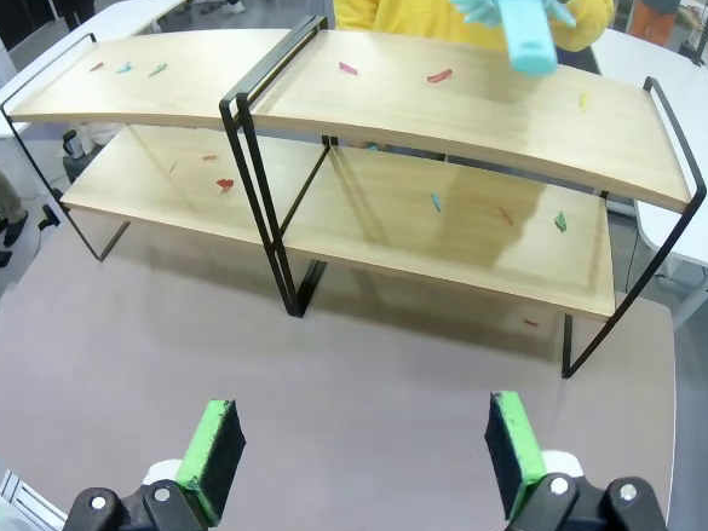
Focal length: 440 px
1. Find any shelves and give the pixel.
475,105
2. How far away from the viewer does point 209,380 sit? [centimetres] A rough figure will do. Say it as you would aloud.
Fifty-eight centimetres
